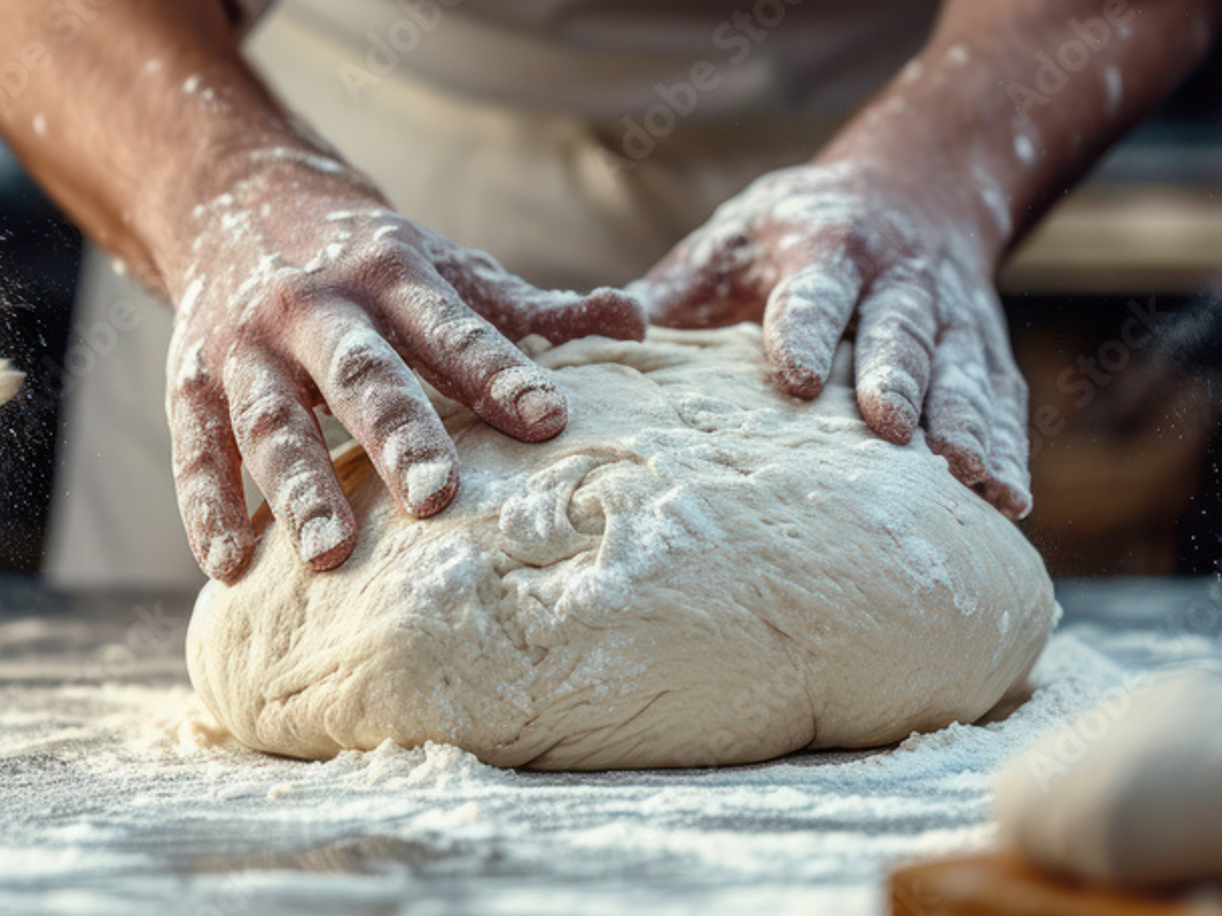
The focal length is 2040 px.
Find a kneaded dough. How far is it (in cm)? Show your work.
Pixel: (641, 584)
Edges: (188, 633), (1027, 548)
Size in pixels = sqrt((1027 - 188)^2 + (633 - 548)^2) = 843 px
True size ≈ 28.0 cm
Depth = focal length * true size / size in pixels = 2040 * 28.0 / 843 = 67.8 cm
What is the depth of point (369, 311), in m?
0.702
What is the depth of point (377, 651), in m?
0.655
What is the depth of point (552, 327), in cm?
74.3
